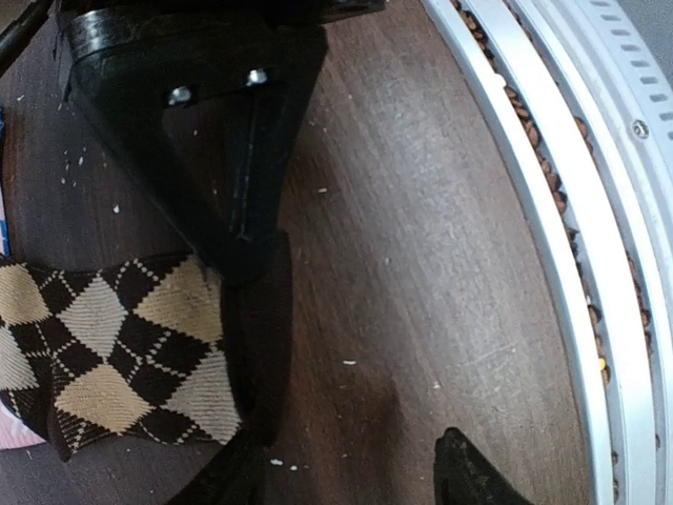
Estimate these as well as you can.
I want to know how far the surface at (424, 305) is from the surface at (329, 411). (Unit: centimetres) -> ~5.3 cm
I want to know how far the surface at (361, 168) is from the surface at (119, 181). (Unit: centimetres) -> ~11.0 cm
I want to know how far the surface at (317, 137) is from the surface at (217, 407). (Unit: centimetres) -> ~11.3 cm
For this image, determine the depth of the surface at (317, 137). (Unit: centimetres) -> ~13.5 cm
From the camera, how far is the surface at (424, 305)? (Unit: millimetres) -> ~127 mm
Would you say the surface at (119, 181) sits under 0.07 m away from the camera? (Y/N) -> N
